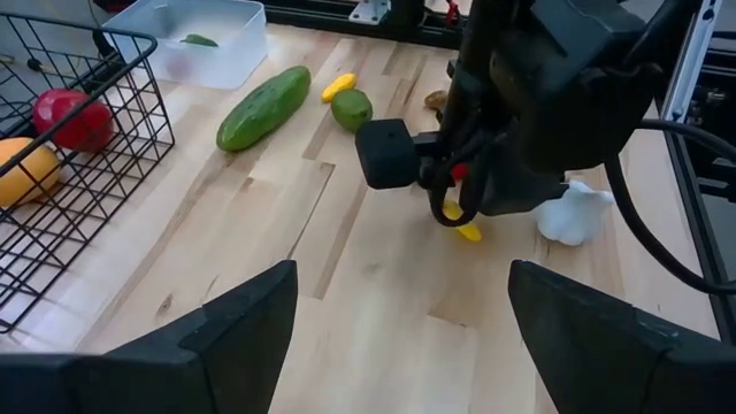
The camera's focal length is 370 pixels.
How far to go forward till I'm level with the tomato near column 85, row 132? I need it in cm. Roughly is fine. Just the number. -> 30
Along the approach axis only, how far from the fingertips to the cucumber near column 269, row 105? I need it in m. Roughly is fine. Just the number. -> 0.35
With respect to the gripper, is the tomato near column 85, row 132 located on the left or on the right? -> left
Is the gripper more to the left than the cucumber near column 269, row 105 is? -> no
